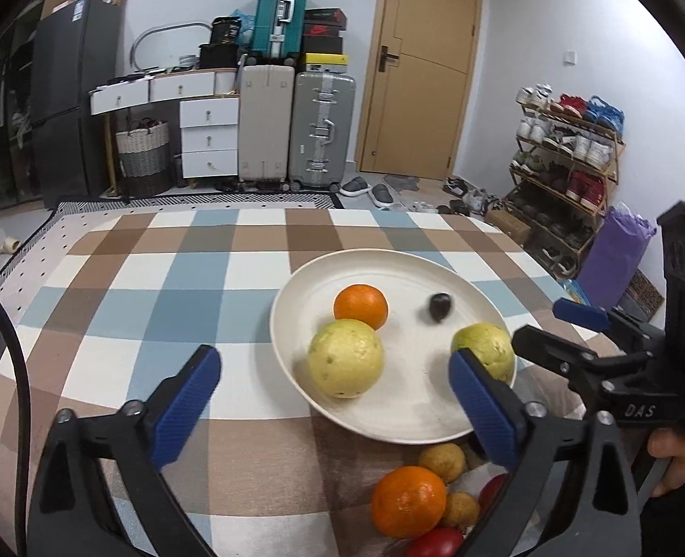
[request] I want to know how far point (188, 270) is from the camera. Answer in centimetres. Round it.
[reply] 26
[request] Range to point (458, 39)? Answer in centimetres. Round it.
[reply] 181
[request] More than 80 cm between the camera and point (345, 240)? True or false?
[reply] False.
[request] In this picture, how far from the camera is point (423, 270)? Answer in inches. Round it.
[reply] 11
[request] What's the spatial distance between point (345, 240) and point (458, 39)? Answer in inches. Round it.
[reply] 113
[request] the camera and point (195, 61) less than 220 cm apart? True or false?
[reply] True.
